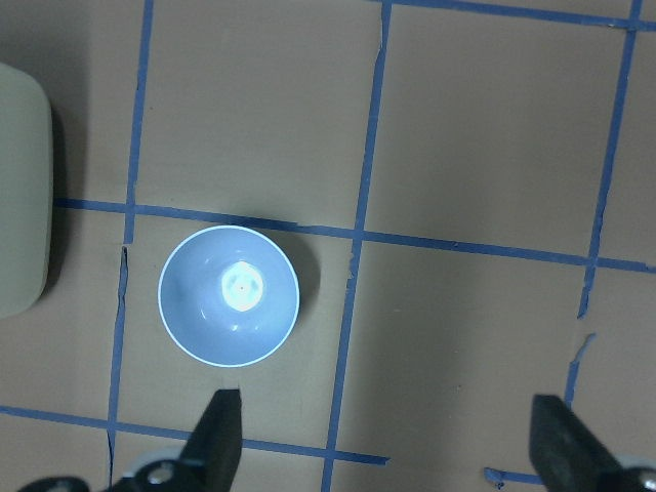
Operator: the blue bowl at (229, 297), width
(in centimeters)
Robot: 13.4 cm
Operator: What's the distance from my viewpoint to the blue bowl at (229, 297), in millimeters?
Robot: 502 mm
